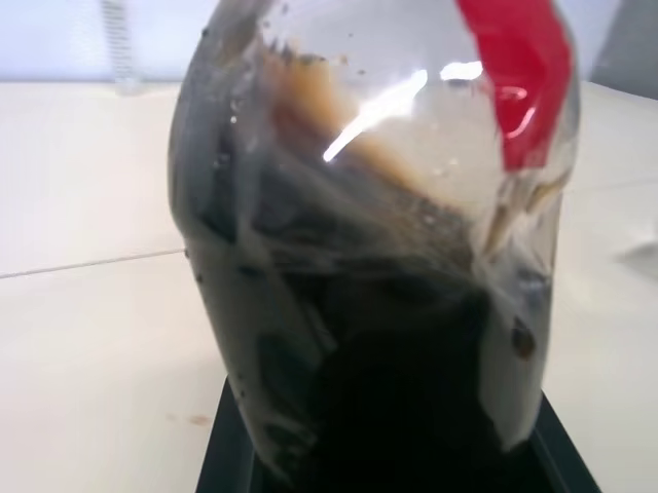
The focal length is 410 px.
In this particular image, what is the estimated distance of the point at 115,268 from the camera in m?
0.200

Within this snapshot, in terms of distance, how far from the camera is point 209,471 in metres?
0.063

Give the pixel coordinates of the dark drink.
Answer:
(391, 390)

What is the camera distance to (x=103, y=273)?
19.6 centimetres

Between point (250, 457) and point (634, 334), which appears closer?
point (250, 457)

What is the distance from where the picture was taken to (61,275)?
0.630 feet

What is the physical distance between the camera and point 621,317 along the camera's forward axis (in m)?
0.196

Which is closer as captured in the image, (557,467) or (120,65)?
(557,467)

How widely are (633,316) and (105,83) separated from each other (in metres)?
0.525

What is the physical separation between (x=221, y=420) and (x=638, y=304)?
0.748 feet

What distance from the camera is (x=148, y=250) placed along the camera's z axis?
21.5 centimetres

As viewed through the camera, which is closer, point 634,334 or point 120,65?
point 634,334

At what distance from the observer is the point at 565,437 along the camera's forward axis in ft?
0.219

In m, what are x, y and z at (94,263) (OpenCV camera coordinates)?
(-0.119, 0.007, 0.202)

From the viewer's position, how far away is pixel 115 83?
442mm

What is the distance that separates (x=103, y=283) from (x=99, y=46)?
36.2 cm

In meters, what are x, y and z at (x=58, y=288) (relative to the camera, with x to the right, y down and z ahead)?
(-0.126, 0.018, 0.185)

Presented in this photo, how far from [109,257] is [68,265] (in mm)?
19
